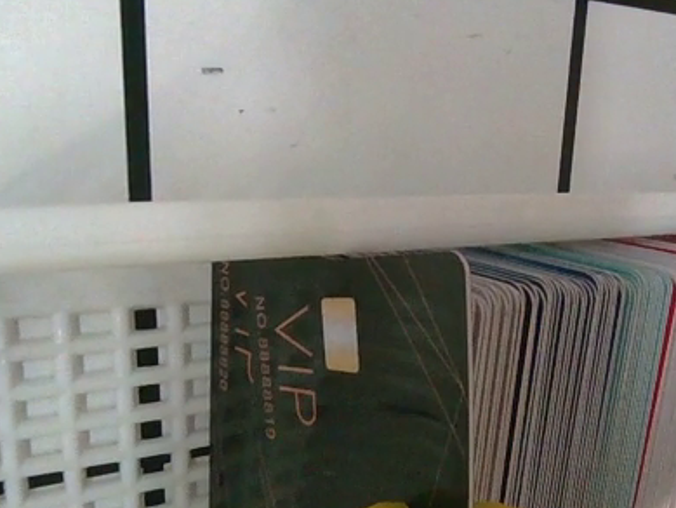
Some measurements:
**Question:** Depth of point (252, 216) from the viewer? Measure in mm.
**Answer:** 96 mm or so.

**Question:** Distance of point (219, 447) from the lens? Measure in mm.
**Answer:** Approximately 133 mm.

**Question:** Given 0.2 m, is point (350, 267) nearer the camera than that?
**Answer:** Yes.

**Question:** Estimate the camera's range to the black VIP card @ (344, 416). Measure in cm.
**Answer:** 9.7 cm or so.

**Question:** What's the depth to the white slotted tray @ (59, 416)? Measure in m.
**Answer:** 0.131 m, roughly.

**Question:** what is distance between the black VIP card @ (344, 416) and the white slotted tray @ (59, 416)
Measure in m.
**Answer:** About 0.062 m apart.

